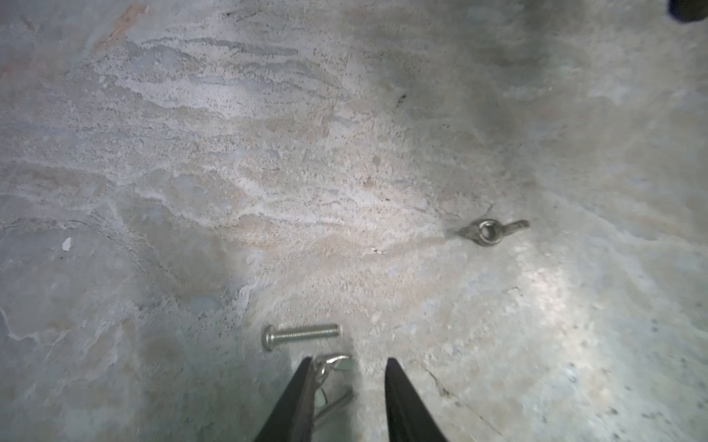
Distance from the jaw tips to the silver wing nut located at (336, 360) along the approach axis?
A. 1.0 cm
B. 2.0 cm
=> B
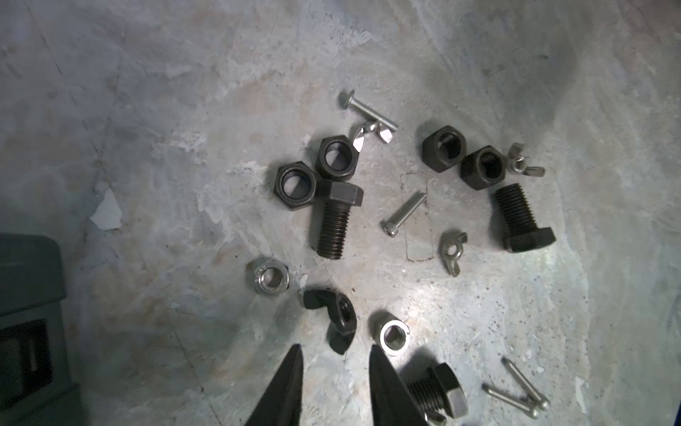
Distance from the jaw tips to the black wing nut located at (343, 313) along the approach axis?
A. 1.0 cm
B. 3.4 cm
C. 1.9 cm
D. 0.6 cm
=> B
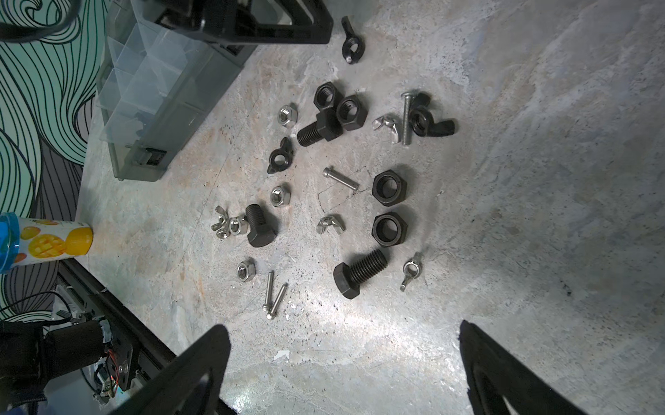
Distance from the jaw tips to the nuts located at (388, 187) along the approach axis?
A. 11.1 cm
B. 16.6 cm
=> A
